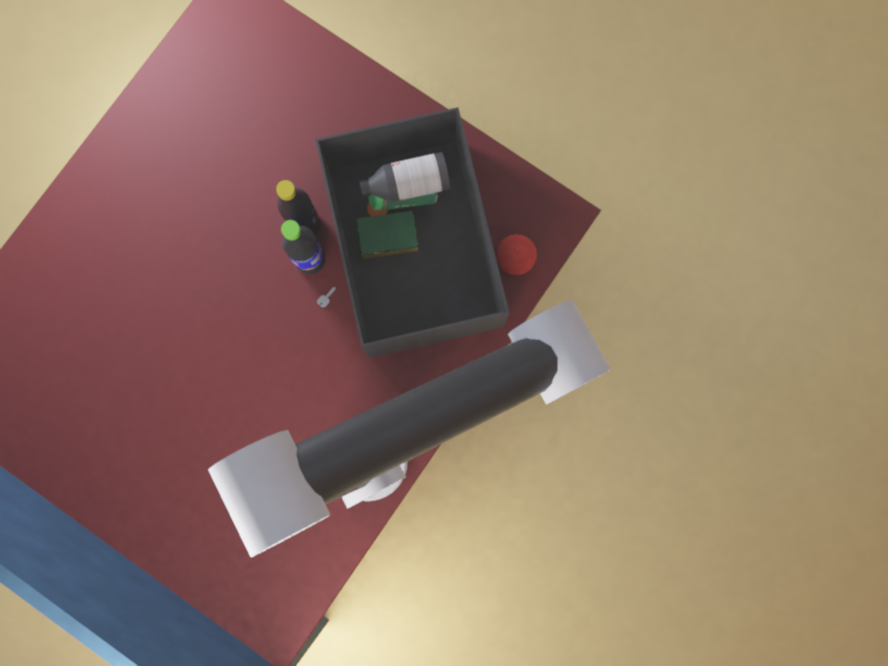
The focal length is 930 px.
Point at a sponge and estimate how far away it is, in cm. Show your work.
Position in the image: (388, 234)
Edges: (359, 238), (416, 230)
Size in pixels = √((416 − 359)² + (238 − 230)²) = 58 px
Physical size ≈ 10.8 cm
Distance from the camera = focal length × physical size ÷ size in pixels = 930 × 10.8 ÷ 58 = 173.2 cm
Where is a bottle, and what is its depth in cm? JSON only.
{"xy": [302, 248], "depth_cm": 162.6}
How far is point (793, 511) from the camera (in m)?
2.33
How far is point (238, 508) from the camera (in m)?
1.11
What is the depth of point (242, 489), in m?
1.11
